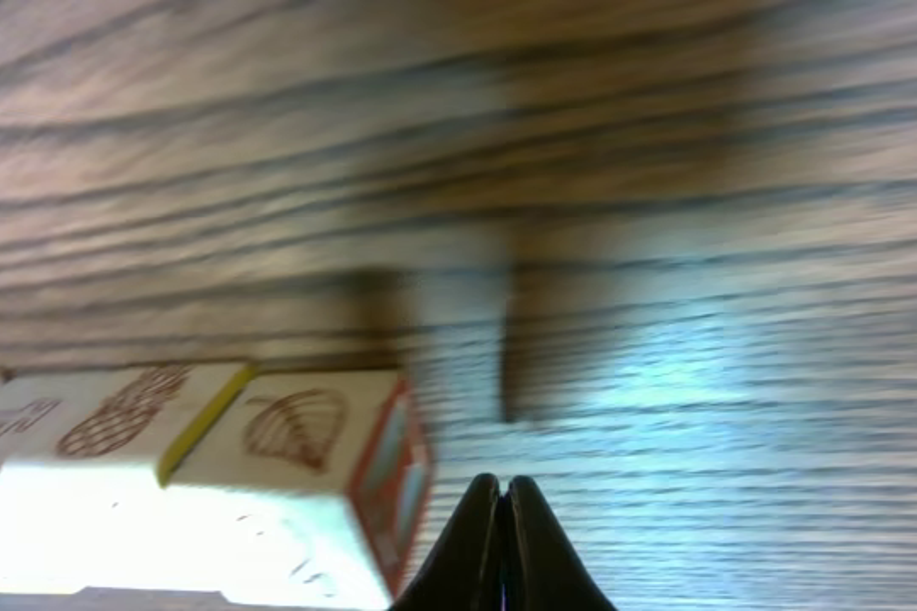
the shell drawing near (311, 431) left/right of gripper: left
